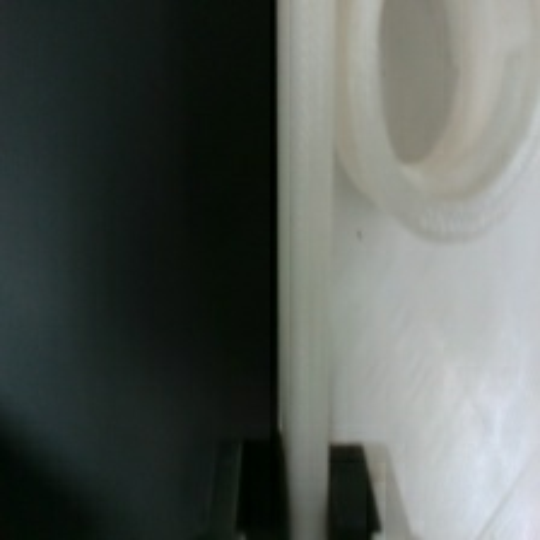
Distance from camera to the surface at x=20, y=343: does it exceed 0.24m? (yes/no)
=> no
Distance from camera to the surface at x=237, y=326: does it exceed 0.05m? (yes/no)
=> yes
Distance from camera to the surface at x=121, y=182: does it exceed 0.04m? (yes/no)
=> yes
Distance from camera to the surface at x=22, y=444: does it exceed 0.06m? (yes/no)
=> yes
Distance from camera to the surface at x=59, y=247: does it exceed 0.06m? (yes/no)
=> yes
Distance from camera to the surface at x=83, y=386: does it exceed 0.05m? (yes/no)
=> yes
